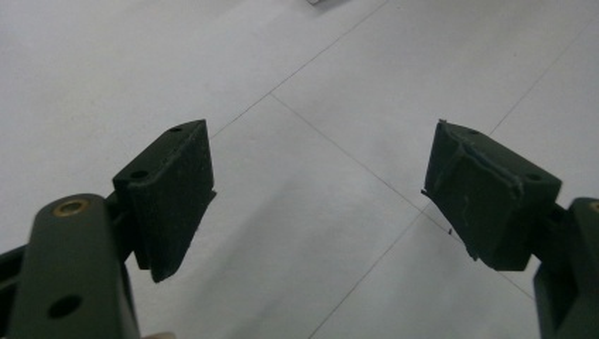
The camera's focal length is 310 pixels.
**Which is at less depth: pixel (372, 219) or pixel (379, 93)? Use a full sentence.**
For pixel (372, 219) versus pixel (379, 93), closer to the camera is pixel (372, 219).

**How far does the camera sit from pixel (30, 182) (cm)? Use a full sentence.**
As far as I can tell, pixel (30, 182) is 14.6 centimetres from the camera.

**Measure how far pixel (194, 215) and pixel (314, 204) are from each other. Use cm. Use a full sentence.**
Between pixel (194, 215) and pixel (314, 204), the distance is 5.1 centimetres.

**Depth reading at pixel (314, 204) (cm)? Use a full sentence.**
Pixel (314, 204) lies at roughly 12.8 centimetres from the camera.

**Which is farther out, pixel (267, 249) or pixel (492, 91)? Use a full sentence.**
Measured from the camera, the farther of pixel (267, 249) and pixel (492, 91) is pixel (492, 91).

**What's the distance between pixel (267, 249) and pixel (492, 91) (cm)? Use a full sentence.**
As the crow flies, pixel (267, 249) to pixel (492, 91) is 12.9 centimetres.

